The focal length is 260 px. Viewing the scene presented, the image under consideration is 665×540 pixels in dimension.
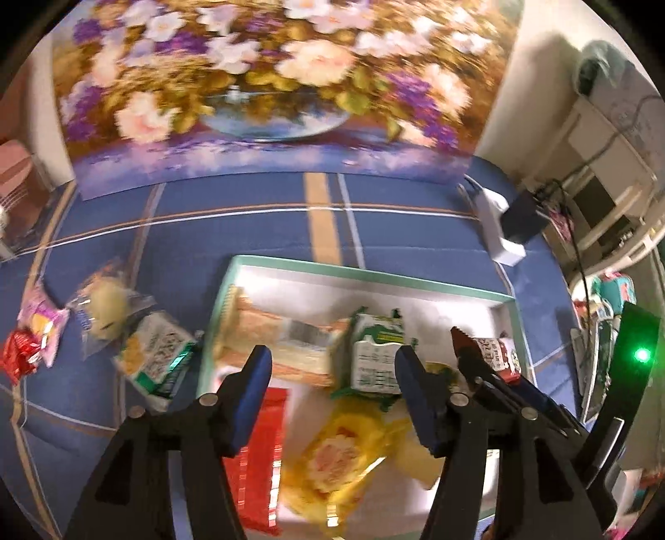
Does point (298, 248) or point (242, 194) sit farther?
point (242, 194)

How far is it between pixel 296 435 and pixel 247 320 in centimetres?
9.6

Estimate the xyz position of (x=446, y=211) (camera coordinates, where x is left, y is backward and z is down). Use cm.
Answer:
(-15.7, -31.4, -10.1)

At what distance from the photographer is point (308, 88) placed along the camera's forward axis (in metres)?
0.212

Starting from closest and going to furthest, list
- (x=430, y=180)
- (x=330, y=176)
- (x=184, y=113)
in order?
(x=184, y=113) < (x=330, y=176) < (x=430, y=180)

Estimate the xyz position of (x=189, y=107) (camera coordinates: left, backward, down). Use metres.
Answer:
(0.156, -0.196, -0.195)

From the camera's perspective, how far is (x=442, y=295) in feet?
0.771

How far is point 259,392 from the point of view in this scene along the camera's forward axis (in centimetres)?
9.2

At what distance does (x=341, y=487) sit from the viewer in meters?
0.123

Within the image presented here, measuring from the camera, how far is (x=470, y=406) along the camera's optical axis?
70mm

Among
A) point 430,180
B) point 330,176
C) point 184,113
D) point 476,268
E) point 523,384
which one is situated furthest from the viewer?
point 430,180

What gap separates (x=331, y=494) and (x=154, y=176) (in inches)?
14.97

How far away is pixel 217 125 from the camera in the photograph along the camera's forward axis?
0.739 feet

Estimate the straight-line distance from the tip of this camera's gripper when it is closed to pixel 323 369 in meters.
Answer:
0.045

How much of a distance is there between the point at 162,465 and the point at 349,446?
4.73 inches

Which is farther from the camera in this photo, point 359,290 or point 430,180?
point 430,180

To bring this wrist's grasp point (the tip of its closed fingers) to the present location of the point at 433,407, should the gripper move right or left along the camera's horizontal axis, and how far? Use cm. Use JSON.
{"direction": "right", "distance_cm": 3.4}

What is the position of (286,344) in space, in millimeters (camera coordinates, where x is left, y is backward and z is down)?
(30, -165, 40)

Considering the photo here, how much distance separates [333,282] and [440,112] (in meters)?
0.254

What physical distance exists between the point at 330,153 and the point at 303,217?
0.094m

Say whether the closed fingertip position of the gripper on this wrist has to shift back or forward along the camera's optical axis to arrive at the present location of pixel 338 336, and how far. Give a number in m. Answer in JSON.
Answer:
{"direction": "forward", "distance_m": 0.051}

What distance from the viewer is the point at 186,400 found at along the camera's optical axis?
16.9cm

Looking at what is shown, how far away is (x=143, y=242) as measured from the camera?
223mm

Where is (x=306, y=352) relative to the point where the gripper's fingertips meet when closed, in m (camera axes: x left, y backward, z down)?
(0.016, -0.036, 0.011)

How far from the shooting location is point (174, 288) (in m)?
0.209

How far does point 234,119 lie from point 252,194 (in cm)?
9.4
